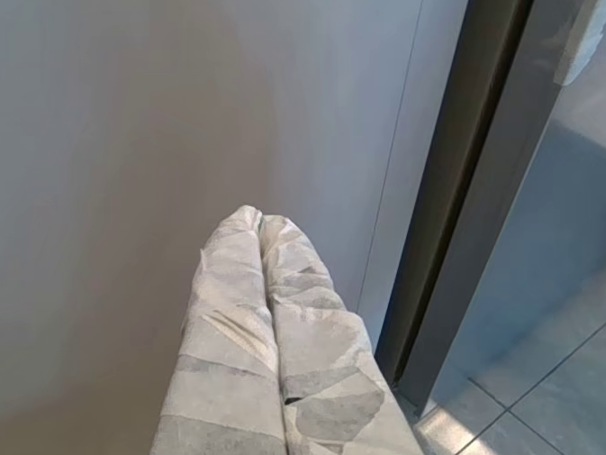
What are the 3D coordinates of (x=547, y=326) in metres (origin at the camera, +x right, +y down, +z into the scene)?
(0.426, 0.178, 1.116)

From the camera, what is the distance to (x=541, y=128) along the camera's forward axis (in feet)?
1.890

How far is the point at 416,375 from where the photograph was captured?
90.1cm

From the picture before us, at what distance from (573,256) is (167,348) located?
691 mm

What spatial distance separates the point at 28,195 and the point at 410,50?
13.16 inches

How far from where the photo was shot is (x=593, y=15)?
1.655 ft

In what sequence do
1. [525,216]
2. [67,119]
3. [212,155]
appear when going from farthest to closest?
[525,216], [212,155], [67,119]

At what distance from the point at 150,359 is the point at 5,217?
0.702 feet

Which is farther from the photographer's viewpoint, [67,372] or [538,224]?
[538,224]

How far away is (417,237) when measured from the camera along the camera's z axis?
74.4cm

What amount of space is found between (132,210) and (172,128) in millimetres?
60

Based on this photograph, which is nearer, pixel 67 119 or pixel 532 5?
pixel 67 119

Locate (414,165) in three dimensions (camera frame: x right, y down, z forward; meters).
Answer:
(0.109, -0.062, 0.631)

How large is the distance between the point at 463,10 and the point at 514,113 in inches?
4.56

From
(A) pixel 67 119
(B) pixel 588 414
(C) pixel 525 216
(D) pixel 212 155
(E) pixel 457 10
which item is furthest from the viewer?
(B) pixel 588 414

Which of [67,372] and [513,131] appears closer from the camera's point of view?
[67,372]

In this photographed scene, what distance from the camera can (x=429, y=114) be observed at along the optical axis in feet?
1.948

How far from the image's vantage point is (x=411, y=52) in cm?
51.5

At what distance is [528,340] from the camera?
1.088m

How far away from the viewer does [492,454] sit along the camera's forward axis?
926 millimetres

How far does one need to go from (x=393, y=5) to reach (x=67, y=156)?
0.899 feet

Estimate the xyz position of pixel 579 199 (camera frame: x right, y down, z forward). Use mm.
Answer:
(333, -32, 790)

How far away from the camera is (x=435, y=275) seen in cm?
78.3
